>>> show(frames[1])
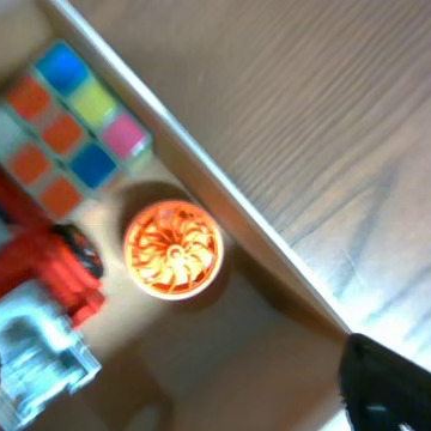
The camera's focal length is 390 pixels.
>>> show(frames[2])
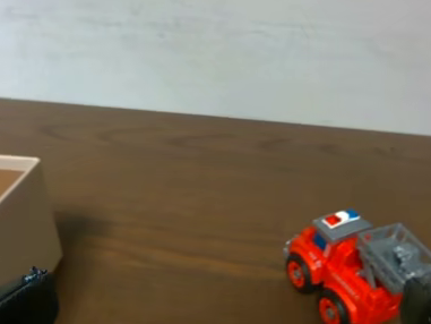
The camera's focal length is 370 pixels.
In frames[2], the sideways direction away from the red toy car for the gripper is left.
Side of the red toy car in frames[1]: left.
